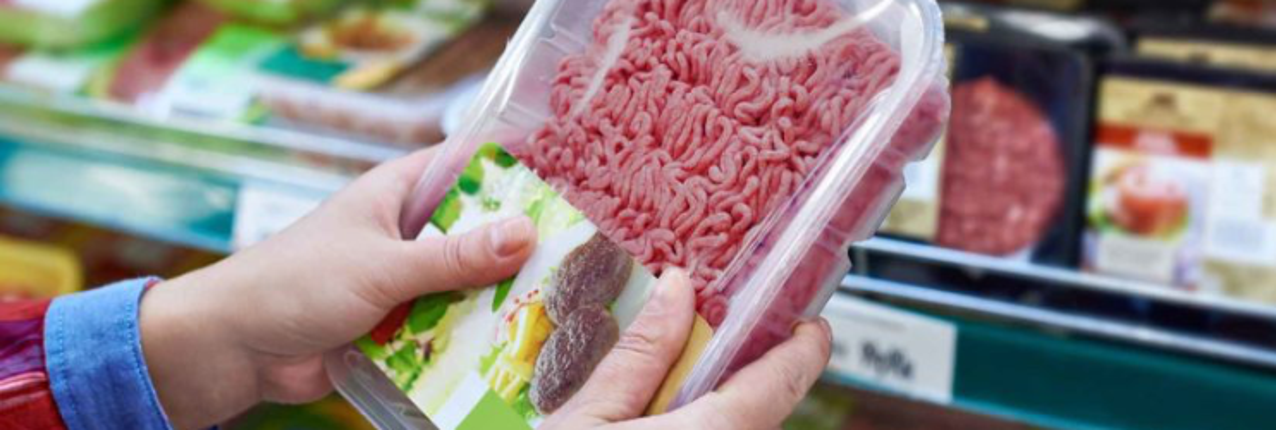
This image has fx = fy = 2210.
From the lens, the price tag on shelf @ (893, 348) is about 1.266 m away.
